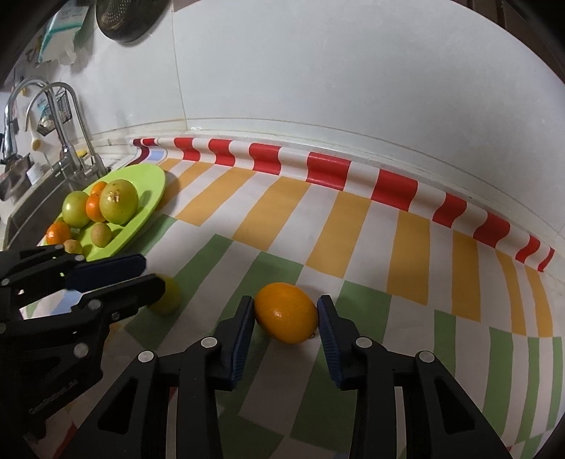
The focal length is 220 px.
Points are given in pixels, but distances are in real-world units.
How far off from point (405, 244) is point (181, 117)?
348mm

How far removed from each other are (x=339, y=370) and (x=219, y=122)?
303mm

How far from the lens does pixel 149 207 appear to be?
190 millimetres

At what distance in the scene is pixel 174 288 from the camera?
0.138 metres

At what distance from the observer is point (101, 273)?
3.79 inches

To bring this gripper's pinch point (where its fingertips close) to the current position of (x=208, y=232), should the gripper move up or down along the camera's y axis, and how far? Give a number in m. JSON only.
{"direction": "up", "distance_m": 0.046}

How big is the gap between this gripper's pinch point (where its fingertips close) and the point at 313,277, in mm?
37

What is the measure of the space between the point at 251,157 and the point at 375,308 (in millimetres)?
211

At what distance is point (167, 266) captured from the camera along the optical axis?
0.542ft

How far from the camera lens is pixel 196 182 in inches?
9.85

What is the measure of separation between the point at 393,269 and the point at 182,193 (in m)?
0.239

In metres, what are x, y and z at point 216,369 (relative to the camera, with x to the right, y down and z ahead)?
(-0.026, 0.047, 0.068)

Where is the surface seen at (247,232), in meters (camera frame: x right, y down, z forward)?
(-0.033, -0.009, 0.190)

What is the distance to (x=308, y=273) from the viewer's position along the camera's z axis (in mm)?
162

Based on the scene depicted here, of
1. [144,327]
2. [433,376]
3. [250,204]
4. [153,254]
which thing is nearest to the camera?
[433,376]

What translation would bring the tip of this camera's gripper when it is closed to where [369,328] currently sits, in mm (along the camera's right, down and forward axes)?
(55, 21, 1)

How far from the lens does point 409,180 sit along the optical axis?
0.185m

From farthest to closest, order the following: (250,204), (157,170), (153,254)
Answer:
1. (157,170)
2. (250,204)
3. (153,254)

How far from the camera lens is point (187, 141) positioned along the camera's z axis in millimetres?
265

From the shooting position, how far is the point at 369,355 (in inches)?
2.74

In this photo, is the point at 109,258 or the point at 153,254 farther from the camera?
the point at 153,254

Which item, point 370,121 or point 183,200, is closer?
point 370,121

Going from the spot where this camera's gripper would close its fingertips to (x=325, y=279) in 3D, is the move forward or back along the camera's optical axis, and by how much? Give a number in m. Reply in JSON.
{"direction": "forward", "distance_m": 0.029}

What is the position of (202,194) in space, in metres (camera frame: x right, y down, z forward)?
(-0.095, -0.055, 0.231)

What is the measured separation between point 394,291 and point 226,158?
248 millimetres

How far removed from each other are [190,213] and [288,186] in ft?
0.360

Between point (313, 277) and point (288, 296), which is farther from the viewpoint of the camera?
point (313, 277)
